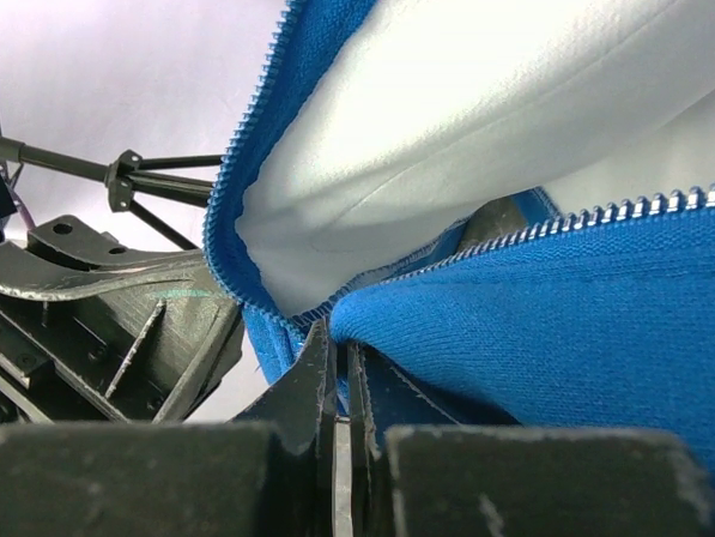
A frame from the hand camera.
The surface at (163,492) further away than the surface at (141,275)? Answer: No.
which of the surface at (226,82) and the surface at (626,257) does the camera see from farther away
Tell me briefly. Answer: The surface at (226,82) sits farther back.
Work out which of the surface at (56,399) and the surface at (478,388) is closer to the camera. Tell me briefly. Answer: The surface at (478,388) is nearer the lens.
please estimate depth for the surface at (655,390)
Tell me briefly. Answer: I'd estimate 7.9 cm.
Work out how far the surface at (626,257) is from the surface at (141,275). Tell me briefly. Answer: My estimate is 14.8 cm.
